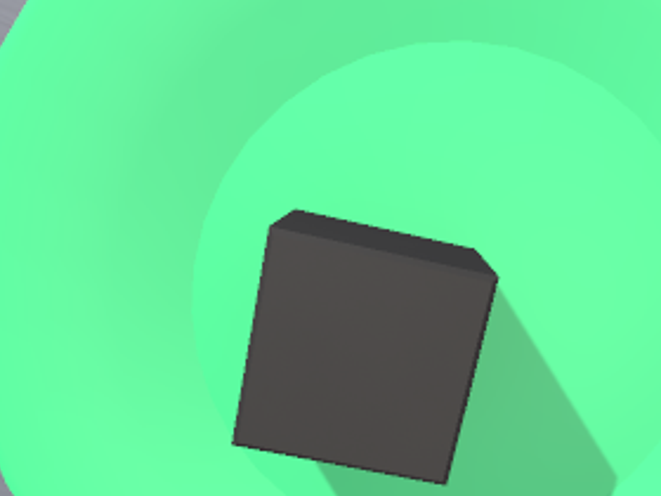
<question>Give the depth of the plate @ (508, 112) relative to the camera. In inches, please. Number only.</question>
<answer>7.8</answer>
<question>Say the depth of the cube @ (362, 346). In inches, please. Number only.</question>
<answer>6.2</answer>
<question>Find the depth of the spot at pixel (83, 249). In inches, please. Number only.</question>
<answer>7.9</answer>
